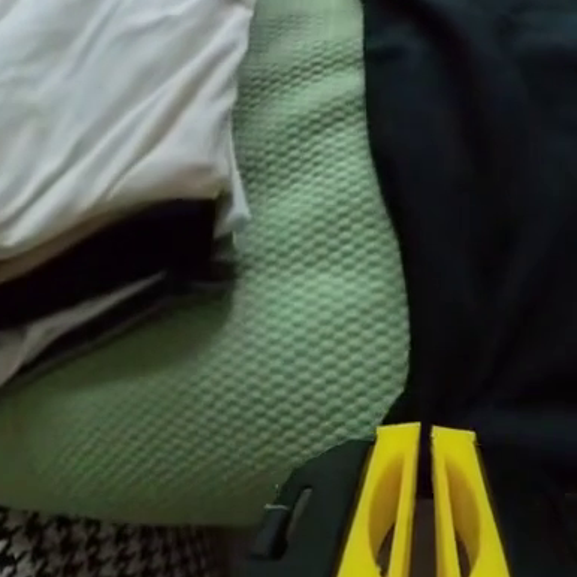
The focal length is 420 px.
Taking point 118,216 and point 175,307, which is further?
point 175,307

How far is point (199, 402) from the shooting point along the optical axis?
0.817ft

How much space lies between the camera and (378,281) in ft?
0.773

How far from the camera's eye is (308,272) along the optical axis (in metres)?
0.251

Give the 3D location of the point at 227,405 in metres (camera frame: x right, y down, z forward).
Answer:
(-0.037, 0.065, 0.243)

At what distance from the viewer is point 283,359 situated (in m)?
0.236

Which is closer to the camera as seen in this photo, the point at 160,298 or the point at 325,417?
the point at 325,417

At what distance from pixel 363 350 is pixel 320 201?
0.315 ft

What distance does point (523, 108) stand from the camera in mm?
237

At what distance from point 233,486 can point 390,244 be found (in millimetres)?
174

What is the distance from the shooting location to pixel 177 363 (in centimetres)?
26.0

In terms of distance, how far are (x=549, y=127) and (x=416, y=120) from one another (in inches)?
3.17

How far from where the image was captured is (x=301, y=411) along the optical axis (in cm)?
23.0

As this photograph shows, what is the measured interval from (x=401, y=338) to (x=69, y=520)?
0.456m

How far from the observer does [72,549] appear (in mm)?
426

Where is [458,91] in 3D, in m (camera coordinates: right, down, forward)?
(0.095, -0.133, 0.254)

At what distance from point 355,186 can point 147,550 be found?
53.4 centimetres

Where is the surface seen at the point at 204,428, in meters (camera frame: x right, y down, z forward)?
(-0.053, 0.079, 0.247)

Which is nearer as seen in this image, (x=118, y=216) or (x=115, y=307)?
(x=118, y=216)

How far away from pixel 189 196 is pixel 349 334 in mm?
111

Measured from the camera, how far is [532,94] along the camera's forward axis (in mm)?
241
